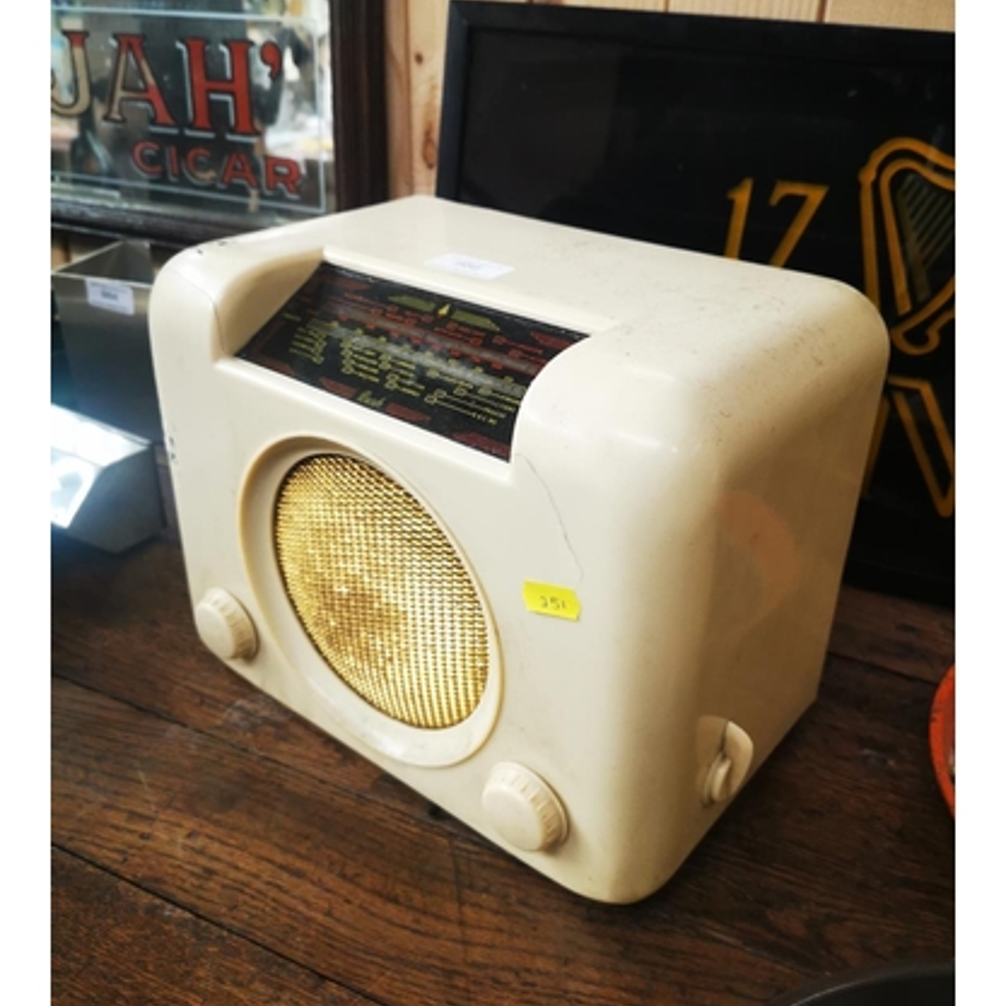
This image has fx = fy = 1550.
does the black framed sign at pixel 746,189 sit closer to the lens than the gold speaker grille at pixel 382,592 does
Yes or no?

no

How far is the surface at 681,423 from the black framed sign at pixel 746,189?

32.4 cm

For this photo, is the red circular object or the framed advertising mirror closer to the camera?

the red circular object

